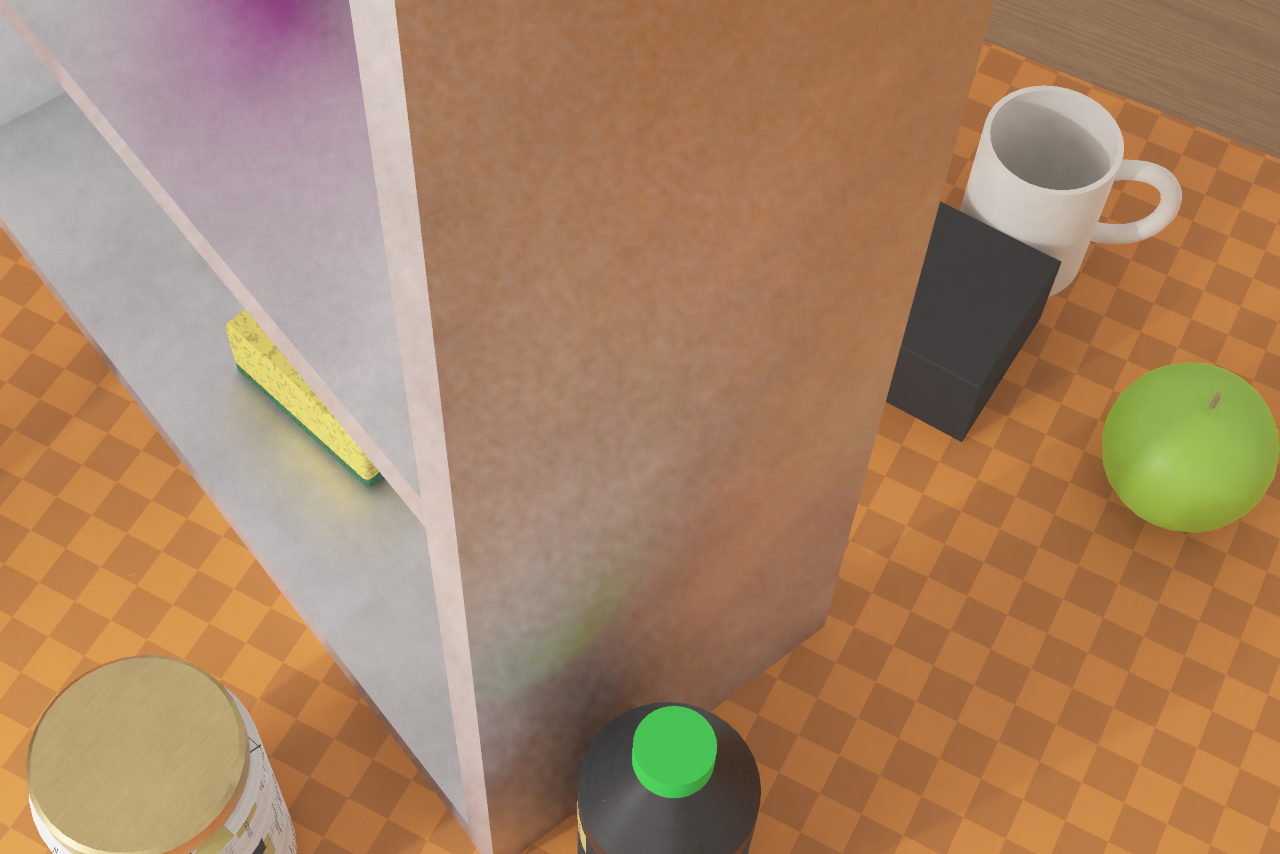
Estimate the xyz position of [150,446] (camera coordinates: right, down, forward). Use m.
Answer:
(-0.232, 0.009, 0.893)

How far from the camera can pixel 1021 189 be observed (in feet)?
2.894

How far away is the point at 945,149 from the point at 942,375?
32.3 centimetres

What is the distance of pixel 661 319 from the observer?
0.517 meters

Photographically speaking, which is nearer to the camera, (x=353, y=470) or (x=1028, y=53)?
(x=353, y=470)

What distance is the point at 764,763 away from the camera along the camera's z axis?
82.2 cm

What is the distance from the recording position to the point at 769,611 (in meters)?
0.783

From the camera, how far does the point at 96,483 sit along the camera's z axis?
0.882 m

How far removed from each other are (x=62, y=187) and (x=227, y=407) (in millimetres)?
160

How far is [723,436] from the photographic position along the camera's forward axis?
0.609 metres

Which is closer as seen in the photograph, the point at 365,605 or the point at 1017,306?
the point at 365,605

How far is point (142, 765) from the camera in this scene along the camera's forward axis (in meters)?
0.680

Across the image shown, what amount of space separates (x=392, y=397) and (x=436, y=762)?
28.3cm

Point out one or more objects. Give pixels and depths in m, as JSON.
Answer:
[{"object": "mug", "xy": [1059, 158], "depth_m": 0.947}, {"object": "jar", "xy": [153, 766], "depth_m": 0.680}]

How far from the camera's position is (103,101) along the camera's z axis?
614 millimetres

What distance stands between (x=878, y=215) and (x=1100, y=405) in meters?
0.393

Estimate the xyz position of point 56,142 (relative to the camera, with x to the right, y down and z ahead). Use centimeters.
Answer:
(-29.8, -14.5, 96.2)
